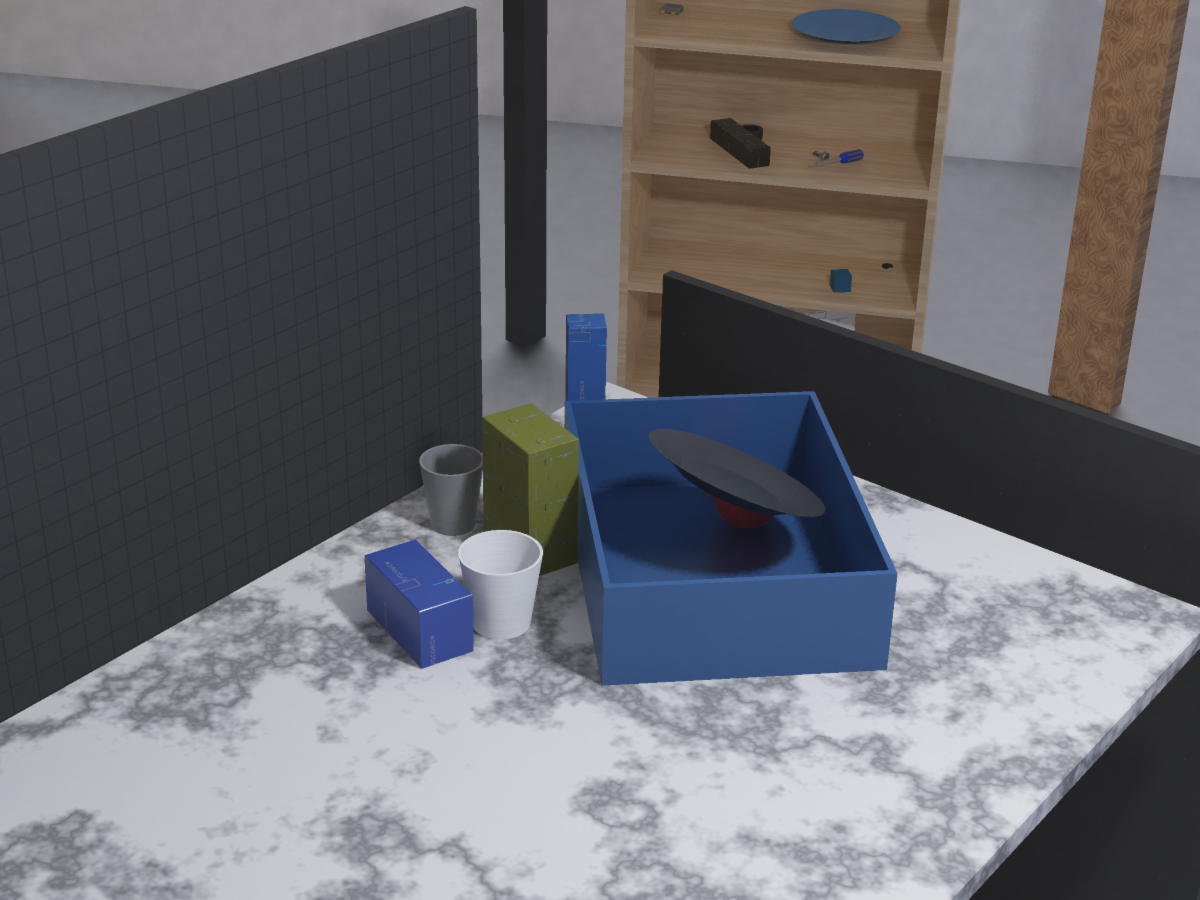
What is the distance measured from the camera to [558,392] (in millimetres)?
4101

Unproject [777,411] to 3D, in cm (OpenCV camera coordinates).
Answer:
(21.2, -4.6, 228.7)

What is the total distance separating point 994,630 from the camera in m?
2.067

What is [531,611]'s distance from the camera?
6.707 feet

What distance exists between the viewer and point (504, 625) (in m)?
2.025

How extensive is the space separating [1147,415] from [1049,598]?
205.6cm

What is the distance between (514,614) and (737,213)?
2.204m

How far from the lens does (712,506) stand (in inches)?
89.67

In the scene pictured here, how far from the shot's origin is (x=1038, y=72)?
5226 mm

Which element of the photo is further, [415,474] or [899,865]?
[415,474]

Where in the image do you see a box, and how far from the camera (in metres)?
[419, 603], 1.964 metres

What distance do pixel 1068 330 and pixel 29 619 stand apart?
2.505m

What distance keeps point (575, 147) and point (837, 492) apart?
3.380 m

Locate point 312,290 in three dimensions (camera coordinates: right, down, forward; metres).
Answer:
(-0.360, -0.200, 2.398)

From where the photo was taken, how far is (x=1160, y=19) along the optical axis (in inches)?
143.83

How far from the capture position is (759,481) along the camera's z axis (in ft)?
7.141

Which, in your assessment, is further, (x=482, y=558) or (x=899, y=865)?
(x=482, y=558)

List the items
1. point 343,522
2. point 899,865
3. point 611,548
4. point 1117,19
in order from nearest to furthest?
point 899,865
point 611,548
point 343,522
point 1117,19
